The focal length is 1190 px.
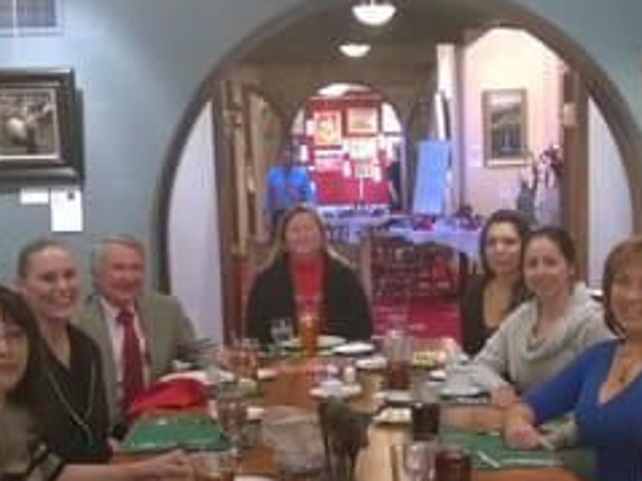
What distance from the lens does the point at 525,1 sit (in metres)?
5.88

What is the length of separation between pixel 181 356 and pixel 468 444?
2.12 m

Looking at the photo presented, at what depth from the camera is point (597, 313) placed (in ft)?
13.2

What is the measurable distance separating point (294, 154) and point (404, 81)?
10.4ft

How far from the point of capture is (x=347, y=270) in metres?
5.65

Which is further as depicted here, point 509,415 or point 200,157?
point 200,157

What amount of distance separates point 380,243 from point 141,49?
7631mm

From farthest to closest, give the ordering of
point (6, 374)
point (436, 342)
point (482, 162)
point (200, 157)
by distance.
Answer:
point (482, 162), point (200, 157), point (436, 342), point (6, 374)

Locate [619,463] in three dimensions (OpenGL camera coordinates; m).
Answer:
(0.80, -0.60, -3.12)

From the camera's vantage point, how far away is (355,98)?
2034cm

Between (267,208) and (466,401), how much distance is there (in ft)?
41.5

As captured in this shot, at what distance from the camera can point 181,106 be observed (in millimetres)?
5867

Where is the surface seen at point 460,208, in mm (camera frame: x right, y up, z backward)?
(1541, 352, -13076)

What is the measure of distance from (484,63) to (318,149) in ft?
26.3

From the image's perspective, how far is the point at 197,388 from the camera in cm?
401

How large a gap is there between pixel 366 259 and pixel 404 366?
9203 millimetres

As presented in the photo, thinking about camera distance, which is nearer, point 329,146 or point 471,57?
point 471,57

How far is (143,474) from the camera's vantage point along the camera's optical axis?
112 inches

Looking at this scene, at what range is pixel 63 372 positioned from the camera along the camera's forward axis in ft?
12.1

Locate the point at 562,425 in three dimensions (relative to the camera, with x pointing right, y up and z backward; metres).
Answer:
(0.70, -0.54, -3.39)

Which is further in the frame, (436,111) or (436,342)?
(436,111)

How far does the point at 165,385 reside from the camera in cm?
407

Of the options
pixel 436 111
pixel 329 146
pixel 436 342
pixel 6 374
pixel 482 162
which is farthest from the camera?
pixel 329 146
